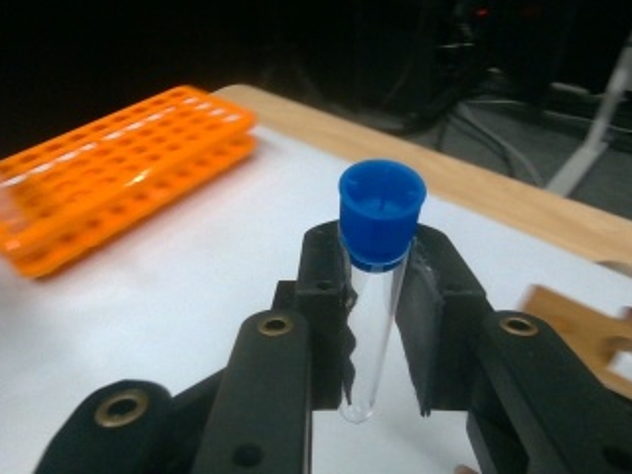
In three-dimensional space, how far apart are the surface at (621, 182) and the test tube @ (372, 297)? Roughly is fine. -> About 1.65 m, straight-line.
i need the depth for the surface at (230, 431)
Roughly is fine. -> Its depth is about 0.05 m.
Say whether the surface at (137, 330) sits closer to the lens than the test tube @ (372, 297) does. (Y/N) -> N
